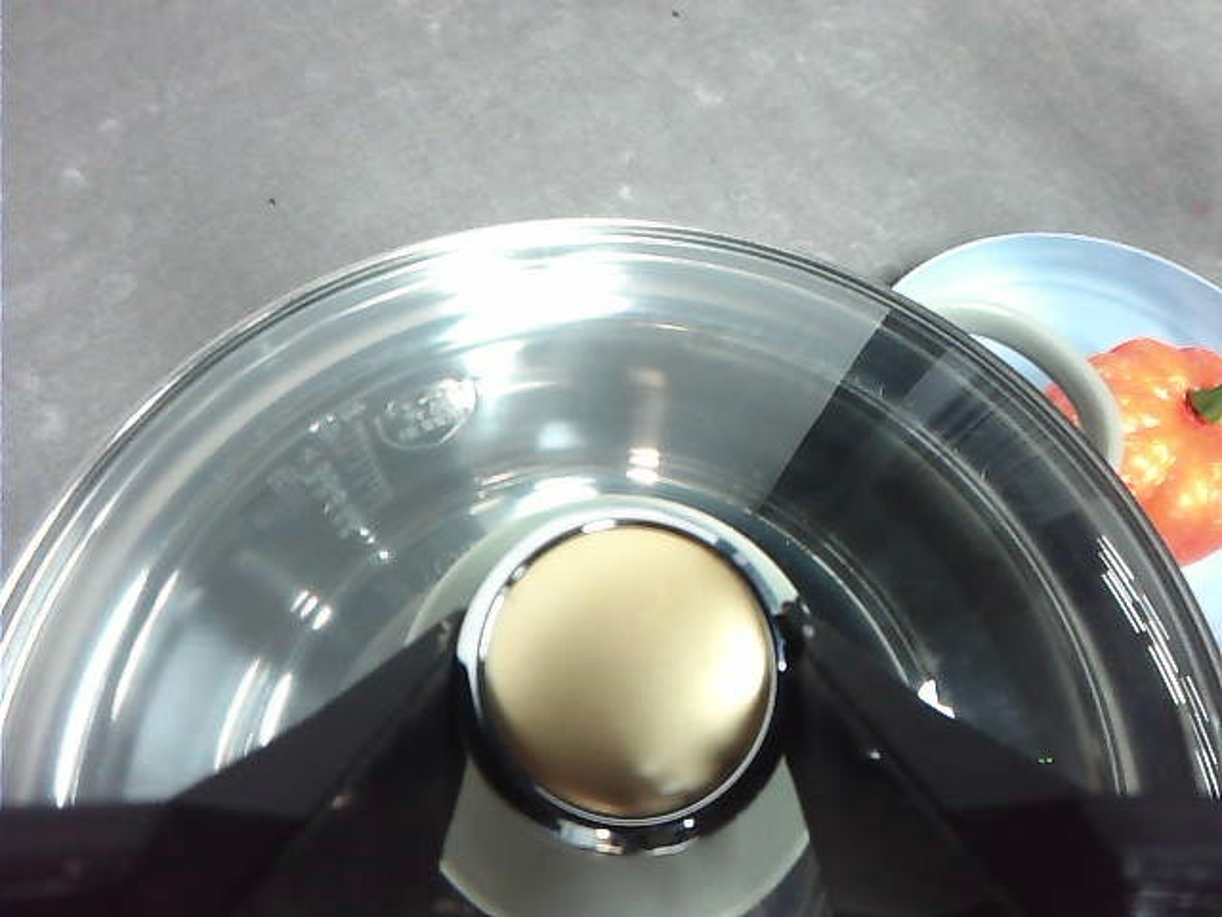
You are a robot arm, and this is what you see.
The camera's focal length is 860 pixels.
Width of the round knob at (631, 663) please. (Unit: metres) -> That'd be about 0.038 metres.
Give an estimate of the distance between the round knob at (631, 663) and the blue plate at (1100, 291). (Unit: metres) -> 0.351 metres
